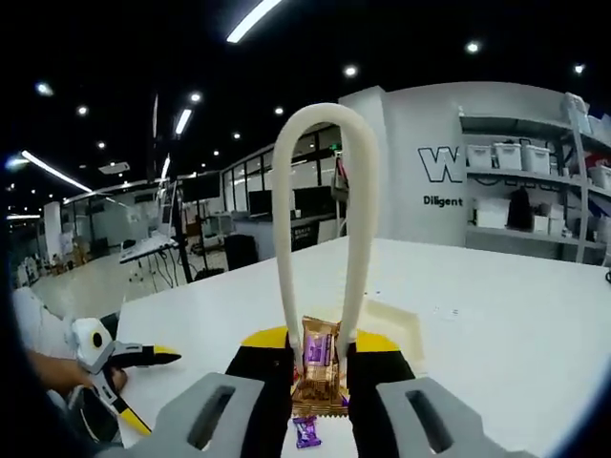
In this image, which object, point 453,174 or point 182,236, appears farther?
point 453,174

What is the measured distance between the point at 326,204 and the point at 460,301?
2668mm

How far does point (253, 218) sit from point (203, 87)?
2.23 meters

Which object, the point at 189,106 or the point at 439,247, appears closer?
the point at 439,247

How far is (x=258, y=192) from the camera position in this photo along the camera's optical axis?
280.0cm

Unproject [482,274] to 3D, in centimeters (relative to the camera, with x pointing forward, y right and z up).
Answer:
(48.6, 53.5, -11.5)

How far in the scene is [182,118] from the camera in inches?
84.05

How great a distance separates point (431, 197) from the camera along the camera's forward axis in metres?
2.22

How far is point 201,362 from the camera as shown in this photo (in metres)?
0.25

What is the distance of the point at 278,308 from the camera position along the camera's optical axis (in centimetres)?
43.9

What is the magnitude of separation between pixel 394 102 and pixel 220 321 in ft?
9.97

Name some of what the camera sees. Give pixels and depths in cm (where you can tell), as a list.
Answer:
- small purple packet (305, 431)
- shallow cream container (395, 329): 32.0 cm

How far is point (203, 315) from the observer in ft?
1.31

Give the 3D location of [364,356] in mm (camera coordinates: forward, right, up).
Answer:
(78, 21, -53)

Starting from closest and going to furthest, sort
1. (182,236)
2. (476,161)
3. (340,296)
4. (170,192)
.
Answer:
(340,296), (170,192), (182,236), (476,161)

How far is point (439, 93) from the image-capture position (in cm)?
175.3

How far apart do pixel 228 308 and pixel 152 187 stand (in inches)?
217.29

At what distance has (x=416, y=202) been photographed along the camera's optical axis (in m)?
2.36
